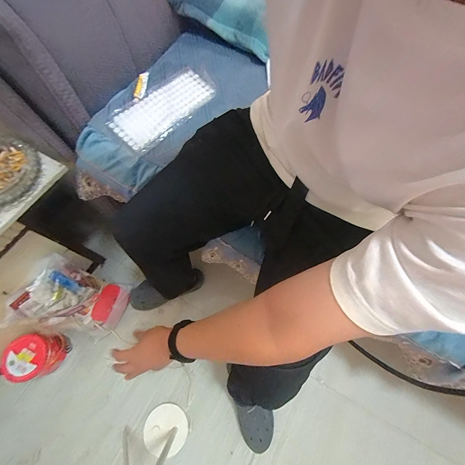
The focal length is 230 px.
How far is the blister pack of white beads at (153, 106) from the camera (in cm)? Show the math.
Opposite edges: (118, 139), (209, 78)
Real size ≈ 29.6 cm
Size in pixels = √((209 - 118)² + (139 - 78)²) = 110 px
Depth = focal length · real size / size in pixels = 230 · 29.6 / 110 = 61.9 cm
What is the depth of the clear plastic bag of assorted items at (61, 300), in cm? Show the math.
Opposite edges: (12, 294), (124, 312)
Real size ≈ 37.8 cm
Size in pixels = √((124 - 12)² + (312 - 294)²) = 113 px
Depth = focal length · real size / size in pixels = 230 · 37.8 / 113 = 76.9 cm
